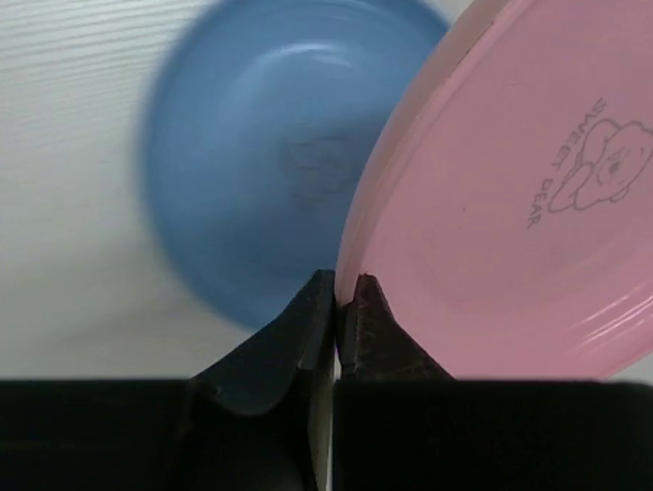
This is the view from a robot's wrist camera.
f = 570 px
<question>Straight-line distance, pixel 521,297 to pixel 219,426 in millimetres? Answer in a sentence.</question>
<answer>I'd say 172 mm.</answer>
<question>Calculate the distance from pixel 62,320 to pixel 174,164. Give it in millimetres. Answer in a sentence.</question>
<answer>The distance is about 97 mm.</answer>
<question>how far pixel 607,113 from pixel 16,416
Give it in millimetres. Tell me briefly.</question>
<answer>Approximately 157 mm.</answer>
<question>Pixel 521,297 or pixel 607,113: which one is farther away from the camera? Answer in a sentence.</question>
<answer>I think pixel 521,297.</answer>
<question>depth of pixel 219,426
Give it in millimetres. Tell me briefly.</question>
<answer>Estimated at 43 mm.</answer>
